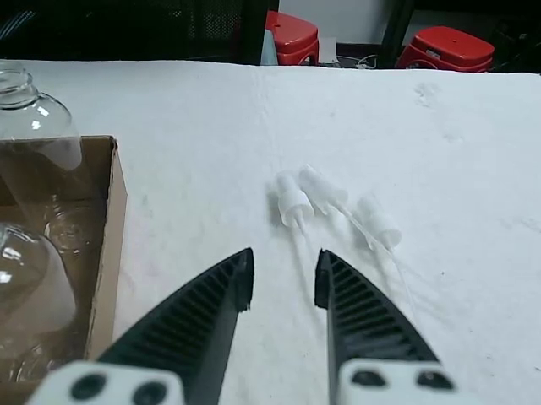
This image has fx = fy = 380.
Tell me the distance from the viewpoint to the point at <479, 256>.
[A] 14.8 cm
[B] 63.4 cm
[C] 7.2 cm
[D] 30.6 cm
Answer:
D
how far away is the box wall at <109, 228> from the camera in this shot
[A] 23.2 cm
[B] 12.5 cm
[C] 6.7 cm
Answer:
A
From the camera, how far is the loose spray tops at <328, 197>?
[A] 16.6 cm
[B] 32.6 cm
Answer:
B
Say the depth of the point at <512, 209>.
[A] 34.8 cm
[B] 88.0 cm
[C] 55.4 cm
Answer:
A
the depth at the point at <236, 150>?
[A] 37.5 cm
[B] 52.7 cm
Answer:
A
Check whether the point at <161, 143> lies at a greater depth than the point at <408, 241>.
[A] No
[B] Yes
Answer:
B
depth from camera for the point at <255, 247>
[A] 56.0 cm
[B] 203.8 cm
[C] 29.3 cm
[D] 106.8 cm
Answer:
C
